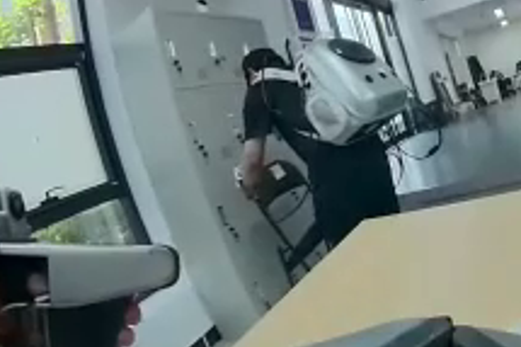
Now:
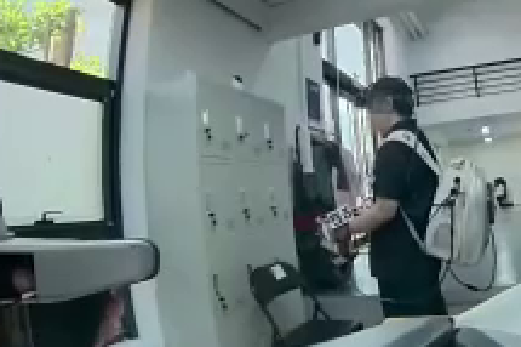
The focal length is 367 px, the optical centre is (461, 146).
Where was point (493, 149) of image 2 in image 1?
[510, 32]
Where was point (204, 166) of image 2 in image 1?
[181, 99]
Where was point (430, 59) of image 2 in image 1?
out of view
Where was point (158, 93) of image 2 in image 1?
[123, 41]
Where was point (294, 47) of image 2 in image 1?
out of view
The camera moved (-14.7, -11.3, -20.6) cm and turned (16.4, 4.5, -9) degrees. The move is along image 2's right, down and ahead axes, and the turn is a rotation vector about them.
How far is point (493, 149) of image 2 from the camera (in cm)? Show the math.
In image 1: (510, 32)
Lens distortion: small
Without the rotation = (510, 32) rotated by (-16.4, -4.5, 9) degrees = (488, 147)
Parallax in x = 488 - 493 = -5 px, too small to triangulate
Depth ≈ 555.4 cm
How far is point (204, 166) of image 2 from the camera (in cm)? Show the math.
In image 1: (181, 99)
Lens distortion: too large to triangulate
Depth ≈ 167.3 cm
